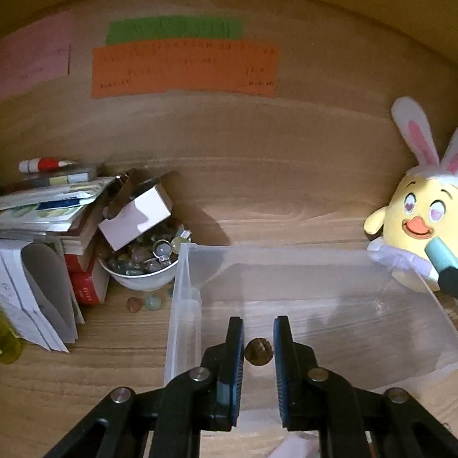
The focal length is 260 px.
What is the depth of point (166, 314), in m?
0.266
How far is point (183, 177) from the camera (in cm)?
29.1
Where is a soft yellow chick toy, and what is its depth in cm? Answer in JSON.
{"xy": [433, 222], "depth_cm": 27.2}
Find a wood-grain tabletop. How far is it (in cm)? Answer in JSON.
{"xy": [302, 189], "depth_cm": 34.3}
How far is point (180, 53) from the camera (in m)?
0.197
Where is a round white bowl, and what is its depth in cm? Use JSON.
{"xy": [140, 273], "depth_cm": 23.8}
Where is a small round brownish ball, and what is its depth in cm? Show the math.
Pixel: (258, 353)
Opposite edges: (258, 337), (258, 366)
Apparent size = 366 - 337 = 29 px
Physical size: about 1.4 cm
Depth = focal length * physical size / apparent size = 260 * 1.4 / 29 = 12.6 cm
